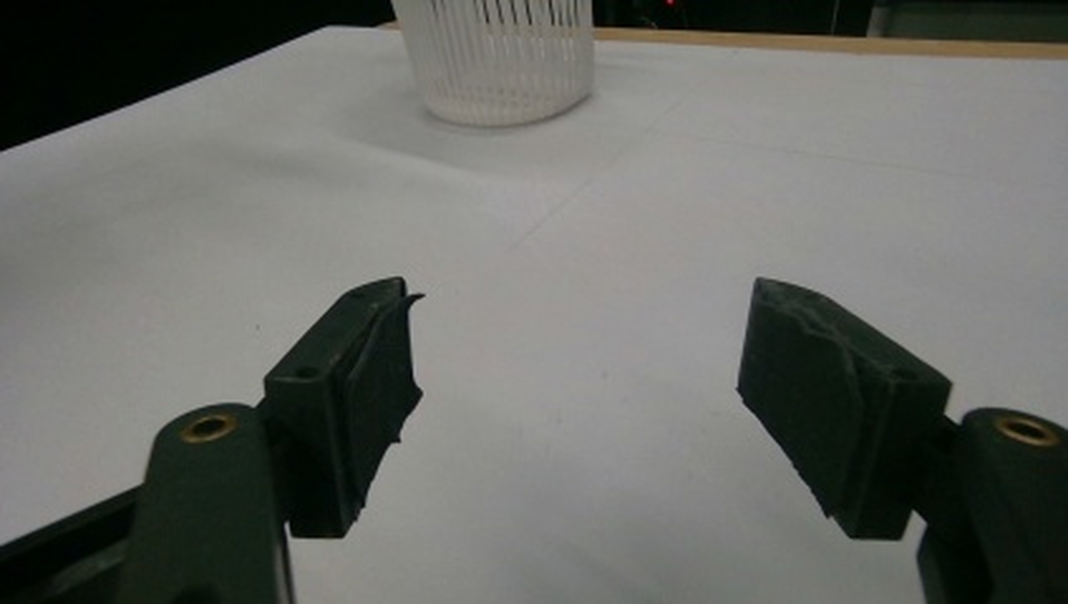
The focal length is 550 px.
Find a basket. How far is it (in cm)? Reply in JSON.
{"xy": [505, 59], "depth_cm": 32.1}
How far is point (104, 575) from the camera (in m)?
0.062
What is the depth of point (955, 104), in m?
0.285
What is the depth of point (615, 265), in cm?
22.7
